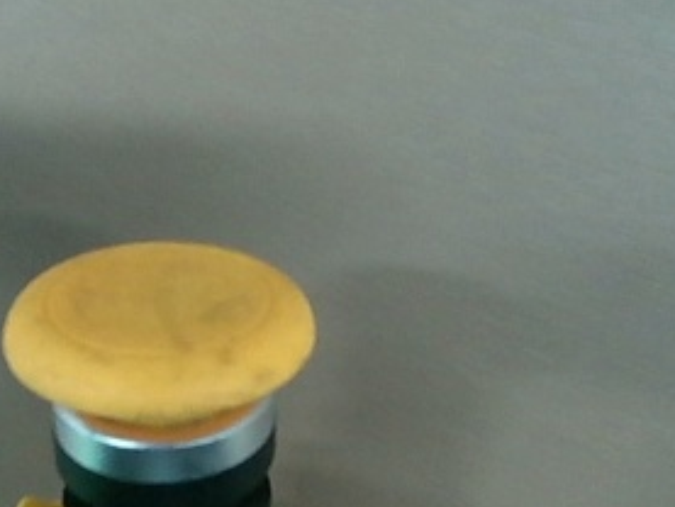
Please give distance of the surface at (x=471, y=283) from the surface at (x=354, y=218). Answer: The distance is about 2.7 cm.
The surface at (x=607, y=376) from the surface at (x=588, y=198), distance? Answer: ~3.6 cm
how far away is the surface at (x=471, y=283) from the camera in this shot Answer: Its depth is about 19.6 cm.
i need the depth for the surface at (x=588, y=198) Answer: 19.1 cm from the camera.
